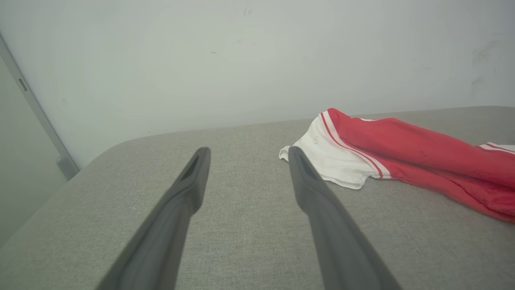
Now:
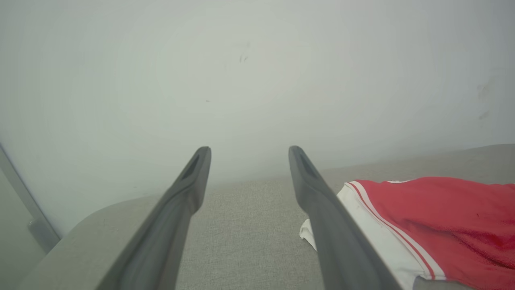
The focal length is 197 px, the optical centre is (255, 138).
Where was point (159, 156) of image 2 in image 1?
[168, 99]
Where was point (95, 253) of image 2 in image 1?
[119, 160]
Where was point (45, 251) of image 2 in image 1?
[67, 179]
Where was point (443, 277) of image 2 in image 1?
[389, 176]
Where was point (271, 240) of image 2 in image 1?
[260, 153]
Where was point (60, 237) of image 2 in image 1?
[79, 170]
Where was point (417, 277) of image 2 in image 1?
[369, 177]
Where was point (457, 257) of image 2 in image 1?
[402, 163]
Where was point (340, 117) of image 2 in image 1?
[337, 72]
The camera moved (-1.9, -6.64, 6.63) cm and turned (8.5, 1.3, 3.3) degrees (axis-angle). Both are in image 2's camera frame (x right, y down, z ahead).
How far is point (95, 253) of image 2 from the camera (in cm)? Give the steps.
Same point in image 1: (119, 160)
Lens distortion: too large to triangulate
Depth by eye ~ 29.7 cm
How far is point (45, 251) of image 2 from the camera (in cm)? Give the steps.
Same point in image 1: (67, 179)
Lens distortion: too large to triangulate
Depth by eye ~ 61.3 cm
